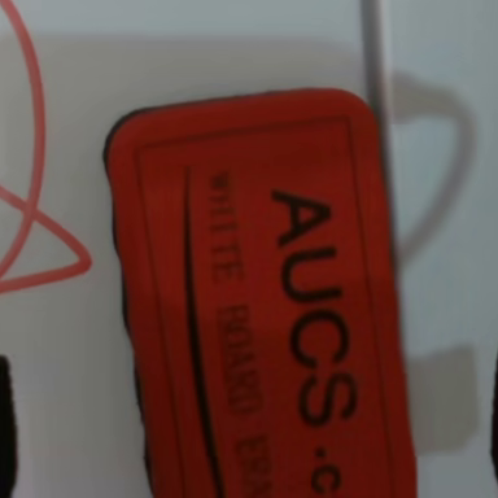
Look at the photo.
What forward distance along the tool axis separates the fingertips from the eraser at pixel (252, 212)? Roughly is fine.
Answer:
5 cm.
